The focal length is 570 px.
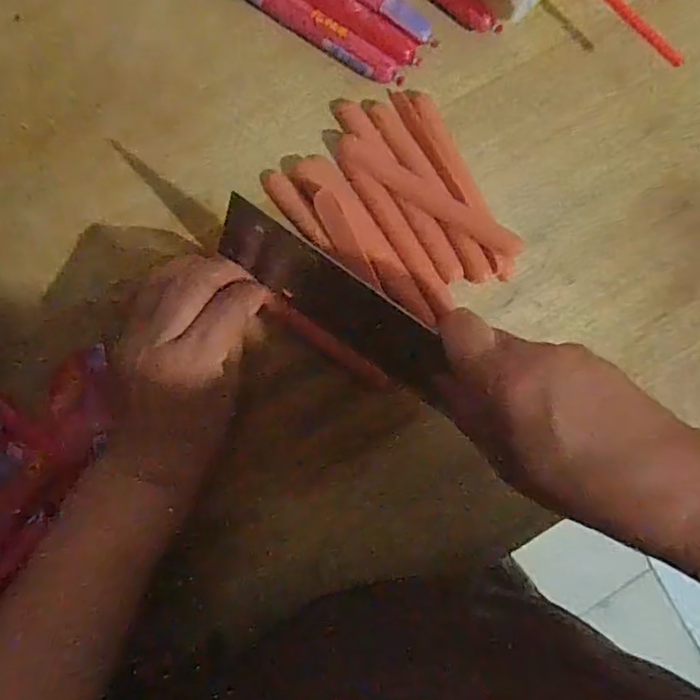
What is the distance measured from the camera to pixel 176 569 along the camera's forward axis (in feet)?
1.05

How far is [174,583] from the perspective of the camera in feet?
1.04

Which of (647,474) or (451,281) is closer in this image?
(647,474)

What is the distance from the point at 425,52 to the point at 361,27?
1.69 inches

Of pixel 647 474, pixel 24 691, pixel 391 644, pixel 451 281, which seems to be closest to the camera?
pixel 647 474

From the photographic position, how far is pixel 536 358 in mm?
272

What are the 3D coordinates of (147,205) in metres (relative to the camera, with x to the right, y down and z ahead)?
(-0.125, -0.089, 0.341)

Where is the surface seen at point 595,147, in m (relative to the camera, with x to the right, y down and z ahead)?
(0.163, -0.136, 0.392)

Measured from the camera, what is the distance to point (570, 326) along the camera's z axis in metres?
0.39

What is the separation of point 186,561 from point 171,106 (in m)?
0.27

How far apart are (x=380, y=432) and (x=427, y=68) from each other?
0.744ft

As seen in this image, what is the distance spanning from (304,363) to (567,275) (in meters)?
0.19

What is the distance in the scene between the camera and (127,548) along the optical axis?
1.040ft

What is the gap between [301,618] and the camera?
12.82 inches

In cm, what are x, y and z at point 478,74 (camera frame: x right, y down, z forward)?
(8.1, -17.5, 36.5)

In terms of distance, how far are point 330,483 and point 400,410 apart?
0.06m

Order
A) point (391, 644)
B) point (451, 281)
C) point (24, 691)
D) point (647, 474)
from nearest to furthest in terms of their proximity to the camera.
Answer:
point (647, 474), point (24, 691), point (391, 644), point (451, 281)

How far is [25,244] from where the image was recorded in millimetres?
327

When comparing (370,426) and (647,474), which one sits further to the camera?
(370,426)

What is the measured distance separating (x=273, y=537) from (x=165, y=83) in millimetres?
281

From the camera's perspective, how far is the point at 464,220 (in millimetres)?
365

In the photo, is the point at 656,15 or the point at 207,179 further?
the point at 656,15

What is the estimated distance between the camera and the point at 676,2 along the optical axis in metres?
0.38
